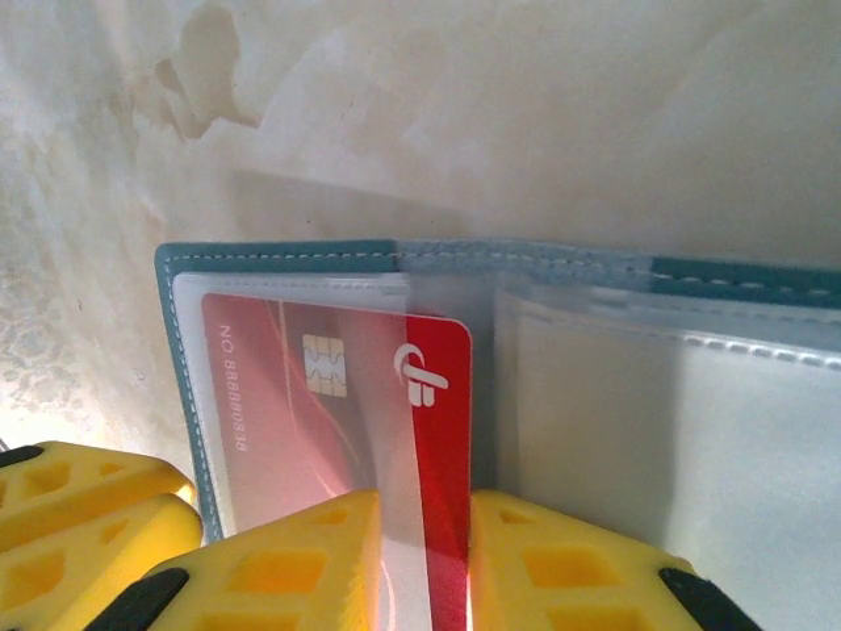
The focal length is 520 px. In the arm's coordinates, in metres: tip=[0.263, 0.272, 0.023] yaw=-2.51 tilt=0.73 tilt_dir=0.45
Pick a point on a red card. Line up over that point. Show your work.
Red card: at (327, 395)
Where the gripper would land: (424, 516)
Gap right in the image: about -0.017 m
Gap up in the image: about 0.020 m
Image right, in the arm's axes = (cos(yaw), sin(yaw)) = (cos(-2.51), sin(-2.51)) = (-0.807, -0.590)
Image up, in the arm's axes = (-sin(yaw), cos(yaw)) = (0.590, -0.807)
Move = gap right * image right + gap up * image up = -0.017 * (-0.807, -0.590) + 0.020 * (0.590, -0.807) = (0.026, -0.006) m
Target = tip + move = (0.263, 0.272) + (0.026, -0.006) = (0.289, 0.266) m
Distance to move = sqrt(0.026^2 + (-0.006)^2) = 0.027 m
Lined up before the move (within 0.02 m)? 0.027 >= 0.02, so no
